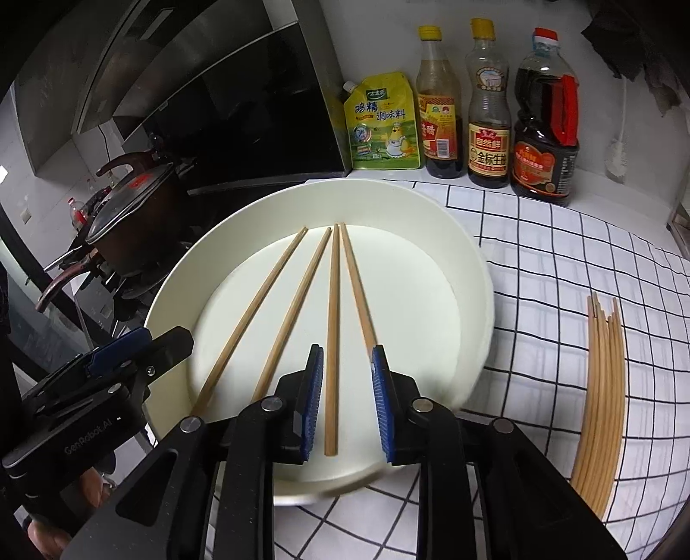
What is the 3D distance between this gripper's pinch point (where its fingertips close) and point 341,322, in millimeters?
88

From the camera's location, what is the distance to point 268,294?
0.256m

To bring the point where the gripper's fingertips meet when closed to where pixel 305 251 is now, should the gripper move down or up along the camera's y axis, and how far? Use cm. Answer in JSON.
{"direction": "up", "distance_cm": 8.3}

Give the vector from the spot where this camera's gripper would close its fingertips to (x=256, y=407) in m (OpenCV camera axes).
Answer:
(-0.029, -0.001, -0.056)

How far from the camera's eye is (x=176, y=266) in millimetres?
237

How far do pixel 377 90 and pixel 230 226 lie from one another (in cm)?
32.8

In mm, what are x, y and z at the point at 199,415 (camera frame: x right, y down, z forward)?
(-126, 104, 185)

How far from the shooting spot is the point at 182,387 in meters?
0.200

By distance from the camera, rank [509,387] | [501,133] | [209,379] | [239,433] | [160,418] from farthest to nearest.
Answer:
[501,133], [209,379], [509,387], [160,418], [239,433]

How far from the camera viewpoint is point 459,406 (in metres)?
0.105

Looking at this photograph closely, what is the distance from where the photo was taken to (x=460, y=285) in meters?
0.191

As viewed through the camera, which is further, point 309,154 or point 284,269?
point 309,154

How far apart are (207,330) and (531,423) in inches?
12.03

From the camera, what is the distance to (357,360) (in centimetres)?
19.2

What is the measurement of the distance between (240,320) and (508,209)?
326 mm

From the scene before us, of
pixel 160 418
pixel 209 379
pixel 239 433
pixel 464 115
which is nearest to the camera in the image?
pixel 239 433

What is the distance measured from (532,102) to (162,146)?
0.861m

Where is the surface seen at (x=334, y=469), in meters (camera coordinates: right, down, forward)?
(-0.008, 0.114, 0.145)

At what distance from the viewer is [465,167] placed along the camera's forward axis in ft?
1.170

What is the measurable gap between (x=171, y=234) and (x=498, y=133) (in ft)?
1.545

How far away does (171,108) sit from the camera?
418 millimetres

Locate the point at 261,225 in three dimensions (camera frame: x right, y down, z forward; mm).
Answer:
(-98, -79, 291)

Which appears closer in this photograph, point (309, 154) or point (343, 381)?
point (343, 381)

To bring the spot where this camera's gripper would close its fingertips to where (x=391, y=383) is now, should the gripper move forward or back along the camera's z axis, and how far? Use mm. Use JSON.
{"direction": "back", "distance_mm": 39}

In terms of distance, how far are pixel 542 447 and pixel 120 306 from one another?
54.9 cm

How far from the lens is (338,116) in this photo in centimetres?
37.0

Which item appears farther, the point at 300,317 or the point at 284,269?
the point at 284,269
